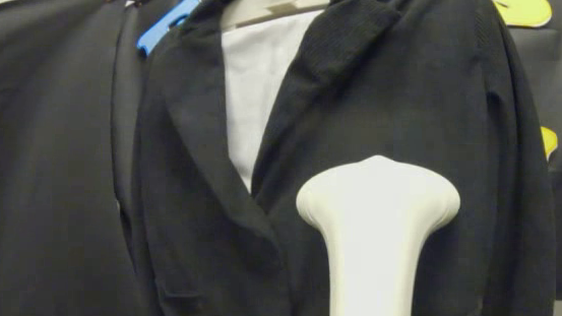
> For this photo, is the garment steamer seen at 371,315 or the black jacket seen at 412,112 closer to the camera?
The garment steamer is closer.
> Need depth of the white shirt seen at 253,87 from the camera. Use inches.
11.9 in or so.
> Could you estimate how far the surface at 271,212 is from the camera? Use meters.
Close to 0.268 m.
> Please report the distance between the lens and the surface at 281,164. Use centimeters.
Around 26.7 cm.
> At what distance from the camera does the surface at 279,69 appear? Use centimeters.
Its depth is about 28.9 cm.
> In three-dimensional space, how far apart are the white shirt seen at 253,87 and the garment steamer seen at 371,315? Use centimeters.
I get 25.0 cm.
